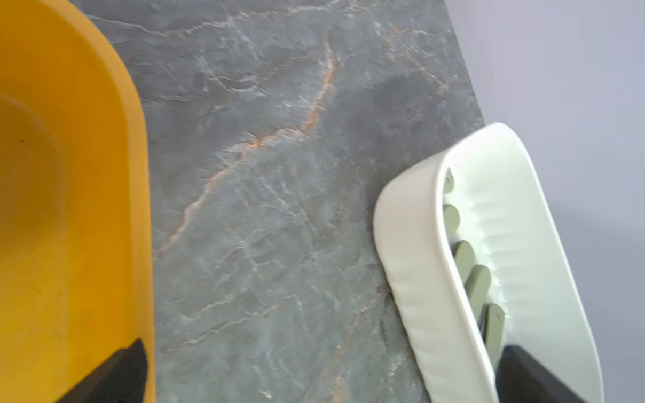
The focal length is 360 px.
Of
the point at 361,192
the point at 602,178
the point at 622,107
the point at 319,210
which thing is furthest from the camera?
the point at 602,178

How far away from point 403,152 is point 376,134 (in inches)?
1.36

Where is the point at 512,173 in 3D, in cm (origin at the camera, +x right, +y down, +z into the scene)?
(16.3, -2.4, 31.5)

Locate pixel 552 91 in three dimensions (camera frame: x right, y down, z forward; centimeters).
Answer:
(27.2, -12.4, 42.6)

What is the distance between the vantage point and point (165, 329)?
0.562ft

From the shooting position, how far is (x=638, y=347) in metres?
0.460

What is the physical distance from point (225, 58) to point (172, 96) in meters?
0.043

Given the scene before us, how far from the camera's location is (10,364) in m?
0.130

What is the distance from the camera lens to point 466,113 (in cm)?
39.7

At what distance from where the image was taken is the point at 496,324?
334 mm

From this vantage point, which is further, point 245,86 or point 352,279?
point 352,279

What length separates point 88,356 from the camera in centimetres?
13.3

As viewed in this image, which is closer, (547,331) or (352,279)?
(352,279)

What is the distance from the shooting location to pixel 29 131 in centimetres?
13.8

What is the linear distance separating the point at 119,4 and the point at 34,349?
0.501ft

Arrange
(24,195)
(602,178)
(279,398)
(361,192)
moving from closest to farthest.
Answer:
1. (24,195)
2. (279,398)
3. (361,192)
4. (602,178)

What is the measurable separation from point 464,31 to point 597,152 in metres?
0.205

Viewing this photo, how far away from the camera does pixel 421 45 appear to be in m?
0.359

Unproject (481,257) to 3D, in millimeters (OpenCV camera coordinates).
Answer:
(146, 46, 344)

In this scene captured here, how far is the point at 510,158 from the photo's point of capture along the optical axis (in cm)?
30.9

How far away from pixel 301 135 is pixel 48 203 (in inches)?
5.72

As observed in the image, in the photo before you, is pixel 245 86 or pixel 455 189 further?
pixel 455 189

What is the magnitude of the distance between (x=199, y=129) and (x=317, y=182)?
0.085 m
